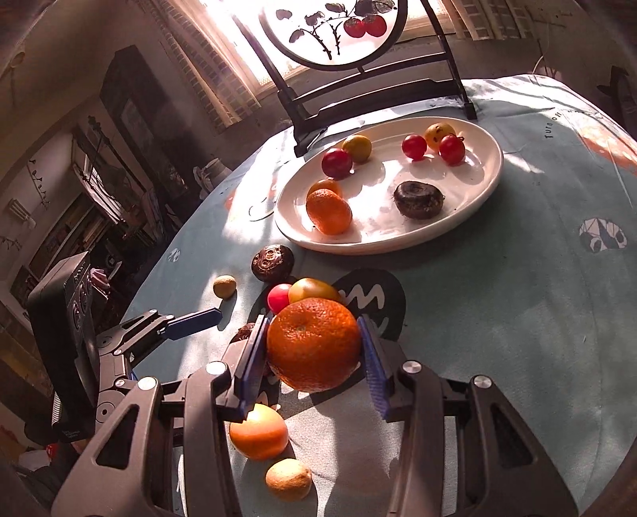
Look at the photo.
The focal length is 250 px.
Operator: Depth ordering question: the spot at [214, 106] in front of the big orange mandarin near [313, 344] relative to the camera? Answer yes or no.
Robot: no
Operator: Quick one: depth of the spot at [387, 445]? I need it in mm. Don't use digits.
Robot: one hundred three millimetres
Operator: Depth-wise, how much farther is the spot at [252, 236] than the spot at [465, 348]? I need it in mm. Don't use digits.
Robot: two hundred fourteen millimetres
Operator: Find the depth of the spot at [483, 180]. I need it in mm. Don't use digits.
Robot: one hundred seventy-six millimetres
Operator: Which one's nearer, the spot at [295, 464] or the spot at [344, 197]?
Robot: the spot at [295, 464]
